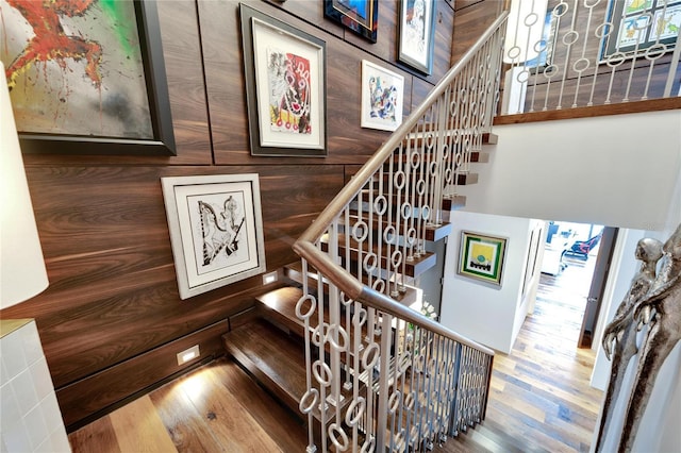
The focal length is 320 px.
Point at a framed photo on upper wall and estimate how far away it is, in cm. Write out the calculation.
Location: (214, 230)
Endpoints: (212, 174), (215, 288)
Span in pixels = √((215 − 212)² + (288 − 174)²) = 114 px
Real span ≈ 74.0 cm
Distance from the camera = focal length × real span ÷ span in pixels = 320 × 74.0 ÷ 114 = 207.7 cm
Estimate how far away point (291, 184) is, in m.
2.47
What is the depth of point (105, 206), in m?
1.71
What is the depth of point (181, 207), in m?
1.91
